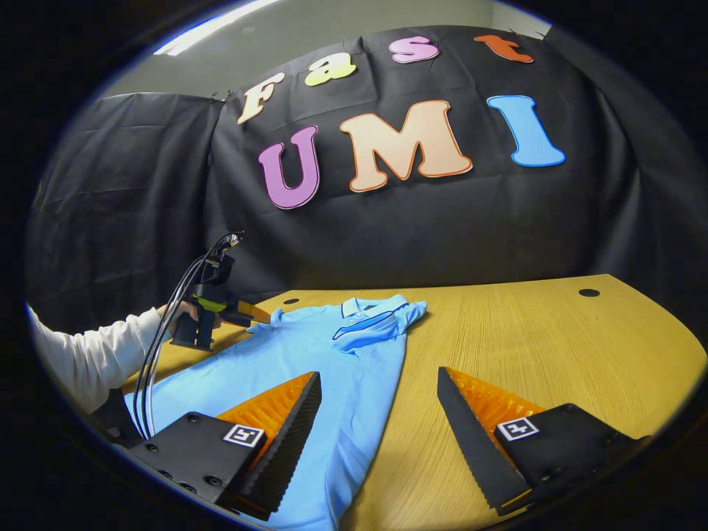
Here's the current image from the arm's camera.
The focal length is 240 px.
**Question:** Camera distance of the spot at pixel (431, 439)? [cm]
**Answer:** Approximately 15 centimeters

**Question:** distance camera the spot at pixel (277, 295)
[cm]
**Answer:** Approximately 93 centimeters

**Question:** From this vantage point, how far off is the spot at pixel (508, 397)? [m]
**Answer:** Approximately 0.08 meters

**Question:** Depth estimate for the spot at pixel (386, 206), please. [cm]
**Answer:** Approximately 65 centimeters

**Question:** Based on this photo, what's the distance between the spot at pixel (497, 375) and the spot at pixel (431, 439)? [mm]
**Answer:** Approximately 126 millimeters

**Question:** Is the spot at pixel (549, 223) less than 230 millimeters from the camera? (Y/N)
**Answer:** N

